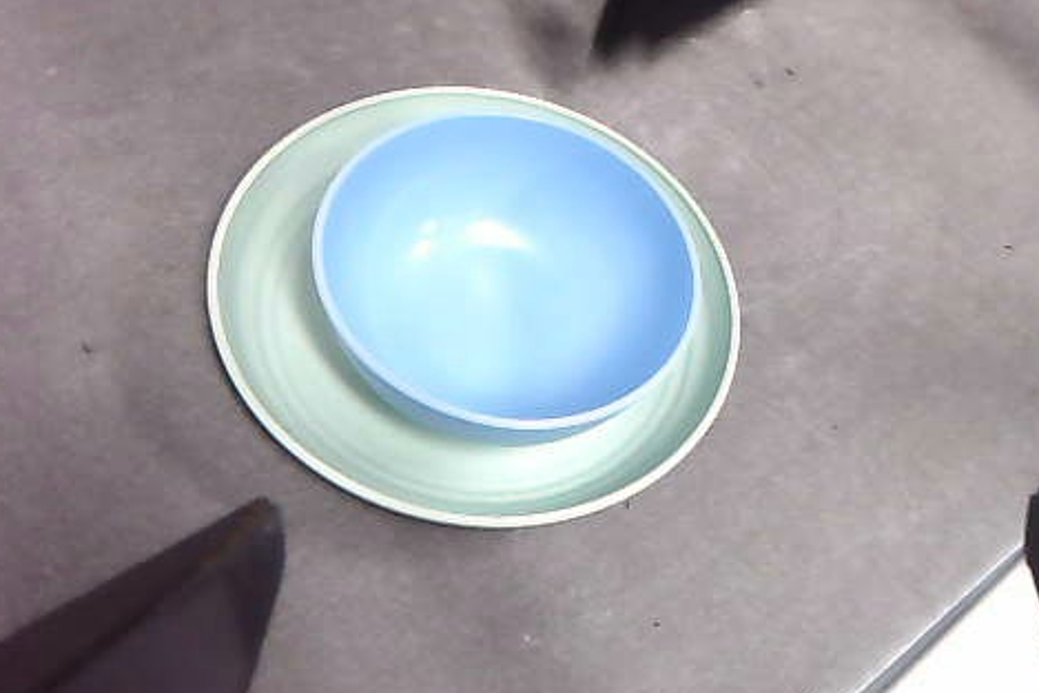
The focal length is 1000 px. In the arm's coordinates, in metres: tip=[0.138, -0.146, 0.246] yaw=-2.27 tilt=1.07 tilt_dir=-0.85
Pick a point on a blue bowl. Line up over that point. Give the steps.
Blue bowl: pixel (506, 266)
Where the gripper would land: below the image
Gap right in the image ~ -0.009 m
Gap up in the image ~ 0.213 m
Image right, in the arm's axes = (cos(yaw), sin(yaw)) = (cos(-2.27), sin(-2.27)) = (-0.644, -0.765)
Image up, in the arm's axes = (-sin(yaw), cos(yaw)) = (0.765, -0.644)
Move = gap right * image right + gap up * image up = -0.009 * (-0.644, -0.765) + 0.213 * (0.765, -0.644) = (0.169, -0.130) m
Goal = tip + move = (0.138, -0.146) + (0.169, -0.130) = (0.307, -0.276) m
Distance to move = sqrt(0.169**2 + (-0.130)**2) = 0.213 m
Lined up before the move (within 0.02 m)? 0.213 >= 0.02, so no
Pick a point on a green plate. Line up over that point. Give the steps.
Green plate: pixel (275, 339)
Where the gripper would land: below the image
Gap right in the image ~ -0.090 m
Gap up in the image ~ 0.166 m
Image right, in the arm's axes = (cos(yaw), sin(yaw)) = (cos(-2.27), sin(-2.27)) = (-0.644, -0.765)
Image up, in the arm's axes = (-sin(yaw), cos(yaw)) = (0.765, -0.644)
Move = gap right * image right + gap up * image up = -0.090 * (-0.644, -0.765) + 0.166 * (0.765, -0.644) = (0.185, -0.038) m
Goal = tip + move = (0.138, -0.146) + (0.185, -0.038) = (0.323, -0.184) m
Distance to move = sqrt(0.185**2 + (-0.038)**2) = 0.189 m
Lined up before the move (within 0.02 m)? 0.189 >= 0.02, so no
